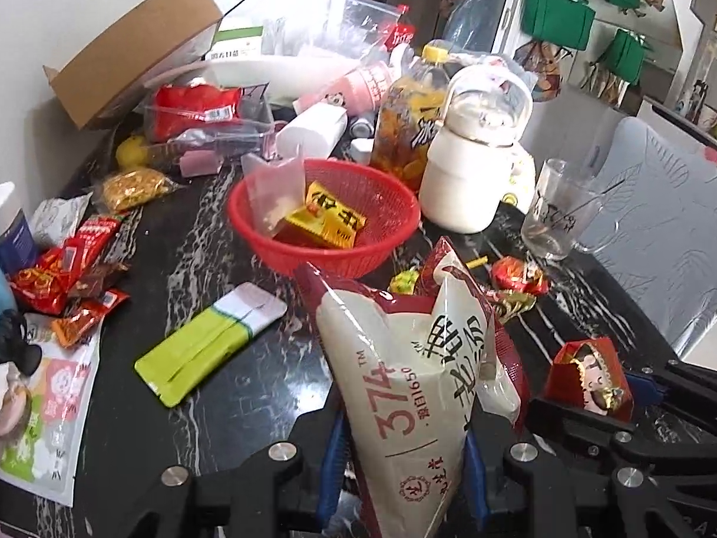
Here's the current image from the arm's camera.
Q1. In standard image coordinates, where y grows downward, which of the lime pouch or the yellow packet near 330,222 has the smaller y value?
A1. The yellow packet

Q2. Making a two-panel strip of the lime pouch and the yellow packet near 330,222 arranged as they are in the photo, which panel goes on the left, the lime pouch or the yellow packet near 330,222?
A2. The lime pouch

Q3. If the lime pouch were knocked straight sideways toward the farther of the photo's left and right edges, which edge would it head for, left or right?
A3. Right

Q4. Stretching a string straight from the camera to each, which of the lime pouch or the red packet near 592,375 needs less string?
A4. The red packet

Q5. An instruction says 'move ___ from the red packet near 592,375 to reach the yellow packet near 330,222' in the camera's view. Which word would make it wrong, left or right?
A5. Right

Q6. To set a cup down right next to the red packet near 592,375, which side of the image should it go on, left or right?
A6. Right

